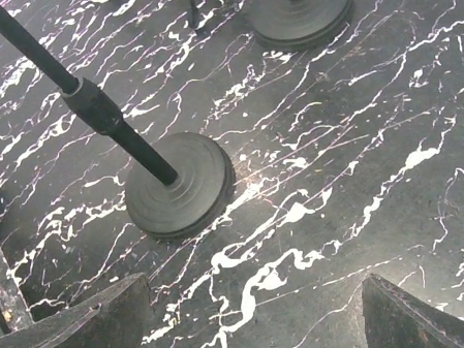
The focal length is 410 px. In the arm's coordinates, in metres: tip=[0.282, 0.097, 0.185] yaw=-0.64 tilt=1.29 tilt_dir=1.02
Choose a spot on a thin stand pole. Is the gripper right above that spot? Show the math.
Thin stand pole: pixel (86, 99)
Spot straight below the gripper: (324, 345)
Offset right in the picture ≈ -0.126 m
Offset up in the picture ≈ 0.142 m
Picture right, in the arm's axes = (cos(yaw), sin(yaw)) = (cos(-0.64), sin(-0.64)) = (0.802, -0.597)
Picture up, in the arm's axes = (-sin(yaw), cos(yaw)) = (0.597, 0.802)
Move = offset right * picture right + offset up * picture up = -0.126 * (0.802, -0.597) + 0.142 * (0.597, 0.802) = (-0.016, 0.189) m
Goal = tip + move = (0.282, 0.097) + (-0.016, 0.189) = (0.266, 0.286) m
Length of the move = sqrt((-0.016)^2 + 0.189^2) = 0.190 m
Lined up (within 0.02 m)? 0.190 >= 0.02, so no
